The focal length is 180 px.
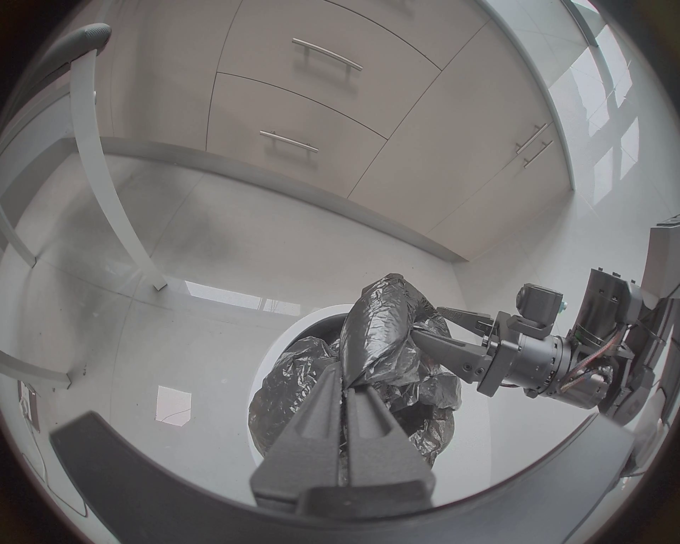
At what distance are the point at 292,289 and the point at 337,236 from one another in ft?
0.879

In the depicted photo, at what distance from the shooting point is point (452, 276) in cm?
94.2

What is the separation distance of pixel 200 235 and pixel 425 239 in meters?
0.878

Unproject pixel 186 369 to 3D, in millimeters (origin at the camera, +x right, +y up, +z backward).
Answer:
(-290, -183, -256)

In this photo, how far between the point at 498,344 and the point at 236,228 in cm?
56.4

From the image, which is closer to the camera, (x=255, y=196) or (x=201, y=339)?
(x=201, y=339)

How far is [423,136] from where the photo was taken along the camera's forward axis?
0.389 metres

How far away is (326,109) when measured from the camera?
339 millimetres

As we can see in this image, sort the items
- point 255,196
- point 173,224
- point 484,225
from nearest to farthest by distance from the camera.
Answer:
point 173,224, point 255,196, point 484,225

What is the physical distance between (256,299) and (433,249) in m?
0.865

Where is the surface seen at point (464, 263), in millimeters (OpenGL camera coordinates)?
(708, 53, -922)

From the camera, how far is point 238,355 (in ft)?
1.055

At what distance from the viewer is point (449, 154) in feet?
1.386

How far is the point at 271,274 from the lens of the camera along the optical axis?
447 millimetres

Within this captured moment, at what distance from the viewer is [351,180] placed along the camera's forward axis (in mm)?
514

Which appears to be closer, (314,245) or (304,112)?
(304,112)

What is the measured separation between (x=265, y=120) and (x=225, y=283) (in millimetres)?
406

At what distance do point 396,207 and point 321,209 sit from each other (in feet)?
0.898

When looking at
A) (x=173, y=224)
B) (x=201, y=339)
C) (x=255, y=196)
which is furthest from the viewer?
(x=255, y=196)

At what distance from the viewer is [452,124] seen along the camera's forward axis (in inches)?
13.65

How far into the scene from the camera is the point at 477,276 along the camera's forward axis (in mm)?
836

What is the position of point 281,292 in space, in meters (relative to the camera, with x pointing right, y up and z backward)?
(-0.144, -0.048, -0.436)

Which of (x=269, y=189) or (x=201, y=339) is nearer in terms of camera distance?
(x=201, y=339)
